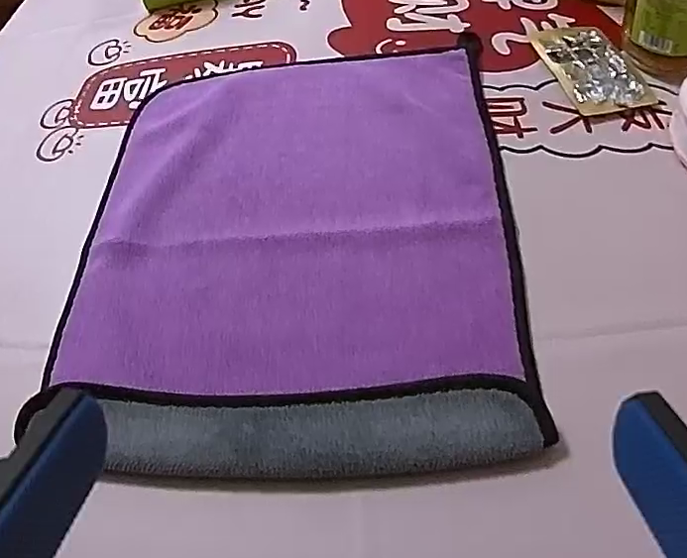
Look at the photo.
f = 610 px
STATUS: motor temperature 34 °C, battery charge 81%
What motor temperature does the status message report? The reported motor temperature is 34 °C.
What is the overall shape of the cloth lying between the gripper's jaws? The cloth is roughly rectangular.
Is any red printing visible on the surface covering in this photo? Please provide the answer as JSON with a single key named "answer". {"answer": "yes"}
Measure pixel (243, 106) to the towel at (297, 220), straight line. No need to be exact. 132 mm
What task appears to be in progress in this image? Folding a towel.
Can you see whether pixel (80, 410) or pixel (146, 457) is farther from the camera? pixel (146, 457)
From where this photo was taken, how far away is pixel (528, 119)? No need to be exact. 431 mm
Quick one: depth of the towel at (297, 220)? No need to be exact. 398 mm
